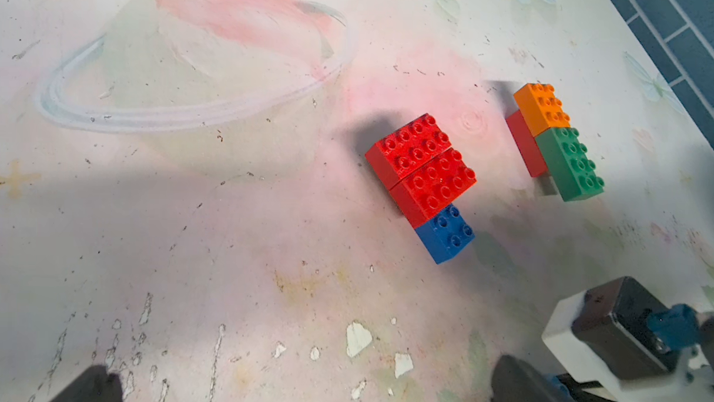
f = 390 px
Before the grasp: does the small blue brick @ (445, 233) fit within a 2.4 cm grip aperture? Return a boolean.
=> false
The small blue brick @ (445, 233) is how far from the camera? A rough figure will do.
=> 29 cm
